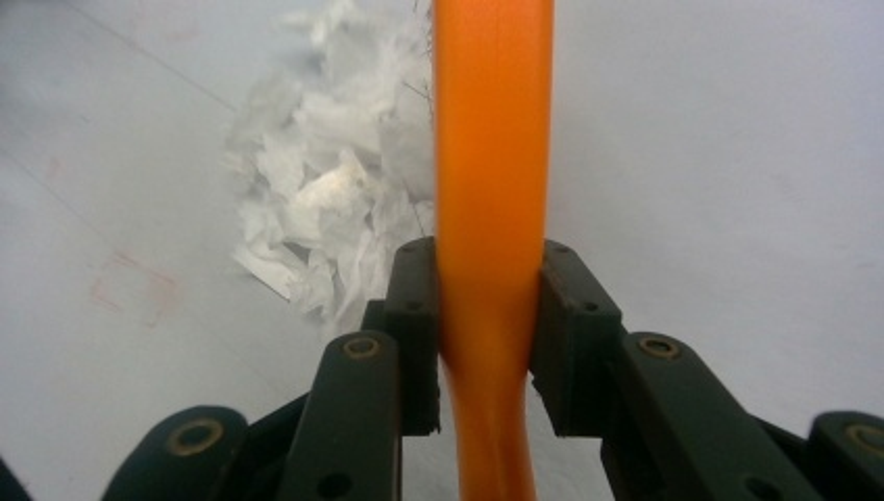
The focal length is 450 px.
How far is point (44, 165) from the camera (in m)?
0.252
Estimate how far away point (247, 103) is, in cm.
23.1
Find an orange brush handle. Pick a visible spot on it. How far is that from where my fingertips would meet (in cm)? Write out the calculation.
Where the fingertips would meet: pixel (477, 276), depth ≈ 11.2 cm
Orange brush handle: pixel (493, 34), depth ≈ 8.0 cm
Ahead = object depth - fingertip depth = 8.0 - 11.2 = -3.2 cm
Right of the fingertips ≈ 0.0 cm
Down from the fingertips ≈ -4.5 cm
Straight-line distance = √(ahead² + right² + down²) = √((-3.2)² + 0.0² + (-4.5)²) = 5.5 cm
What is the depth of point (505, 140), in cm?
8.4
